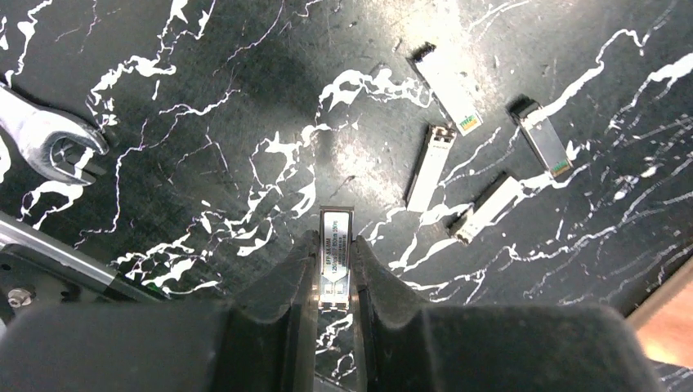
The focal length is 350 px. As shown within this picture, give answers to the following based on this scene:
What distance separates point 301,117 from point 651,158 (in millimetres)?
231

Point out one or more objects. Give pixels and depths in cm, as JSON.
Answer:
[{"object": "wrench", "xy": [45, 135], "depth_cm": 19.4}]

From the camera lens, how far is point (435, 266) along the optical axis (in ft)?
0.88

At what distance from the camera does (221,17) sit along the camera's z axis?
0.18 meters

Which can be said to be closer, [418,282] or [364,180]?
[364,180]

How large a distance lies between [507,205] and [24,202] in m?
0.32

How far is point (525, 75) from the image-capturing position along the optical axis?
199 mm

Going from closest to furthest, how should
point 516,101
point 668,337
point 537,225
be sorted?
point 516,101 < point 537,225 < point 668,337

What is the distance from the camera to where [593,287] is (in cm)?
28.9

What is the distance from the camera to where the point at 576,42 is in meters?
0.19

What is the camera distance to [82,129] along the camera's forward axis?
0.639ft

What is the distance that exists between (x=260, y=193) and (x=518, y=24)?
0.580 ft

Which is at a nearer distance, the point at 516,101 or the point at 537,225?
the point at 516,101

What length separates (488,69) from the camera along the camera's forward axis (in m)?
0.20

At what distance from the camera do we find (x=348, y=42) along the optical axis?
0.610ft

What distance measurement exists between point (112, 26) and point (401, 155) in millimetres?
171

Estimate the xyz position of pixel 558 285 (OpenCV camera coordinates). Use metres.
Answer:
(0.178, 0.070, 0.286)

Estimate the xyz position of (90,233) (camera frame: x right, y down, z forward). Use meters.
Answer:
(-0.169, 0.023, 0.237)
